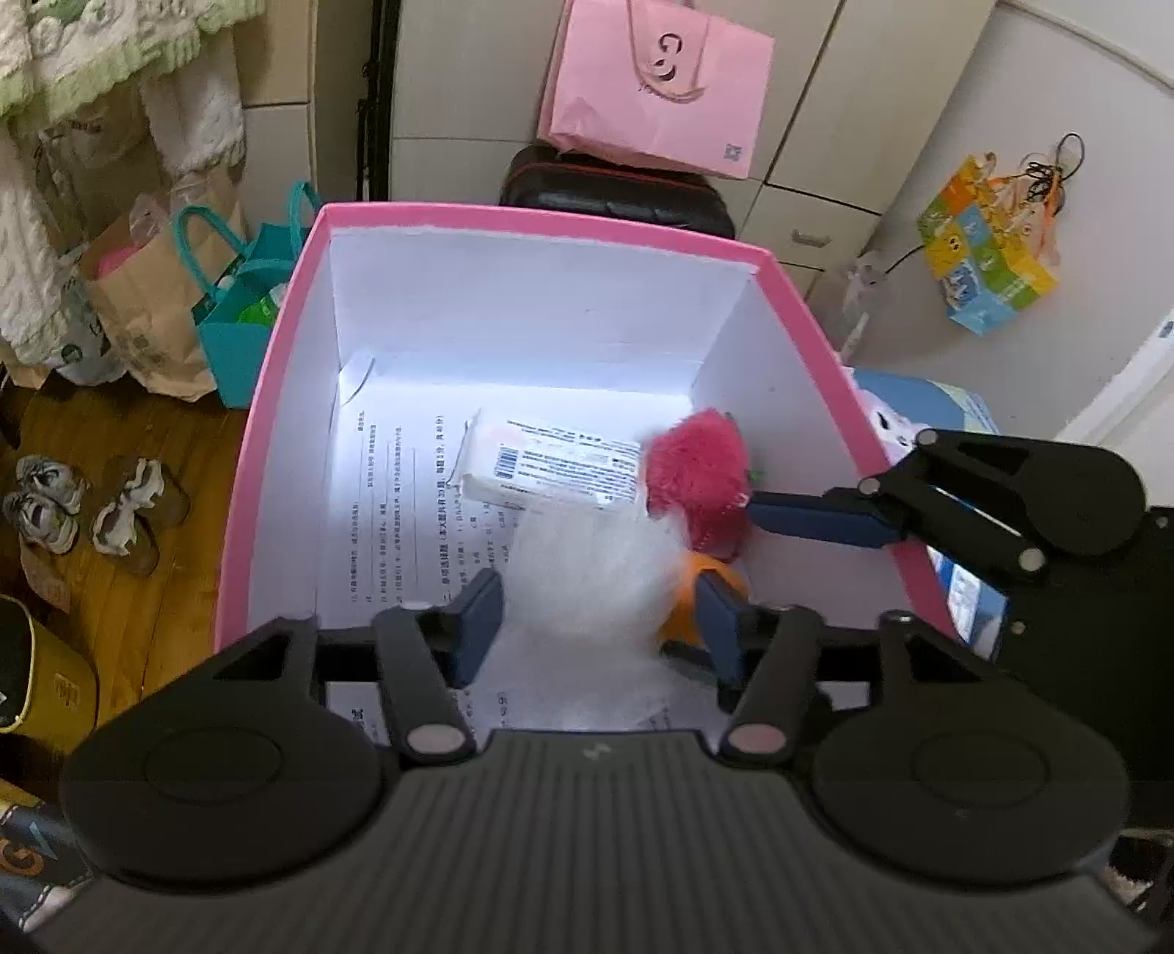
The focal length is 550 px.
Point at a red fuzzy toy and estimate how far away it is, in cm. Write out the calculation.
Pixel: (695, 468)
Opposite edges: (646, 483), (748, 483)
Size in pixels = 748 - 646 = 102 px
Real size ≈ 4.6 cm
Depth = focal length * real size / size in pixels = 550 * 4.6 / 102 = 24.8 cm
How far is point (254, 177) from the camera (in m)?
0.83
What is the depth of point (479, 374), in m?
0.28
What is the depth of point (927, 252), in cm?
83.0
